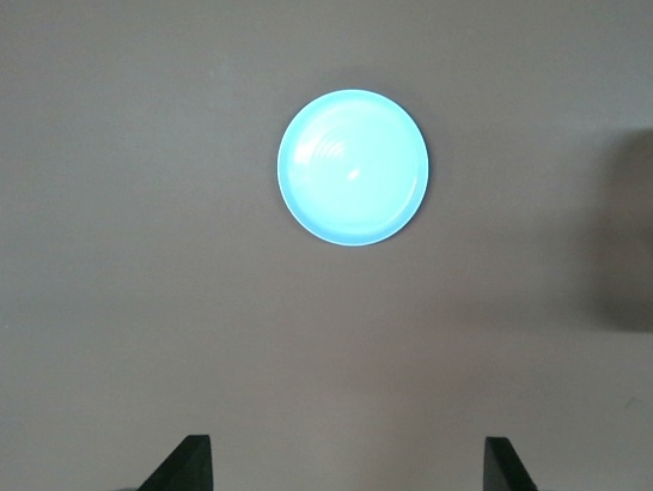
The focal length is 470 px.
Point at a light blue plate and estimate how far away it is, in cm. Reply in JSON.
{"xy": [353, 161], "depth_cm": 57.2}
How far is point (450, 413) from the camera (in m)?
0.650
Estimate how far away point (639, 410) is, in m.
0.636
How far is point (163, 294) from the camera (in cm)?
63.0
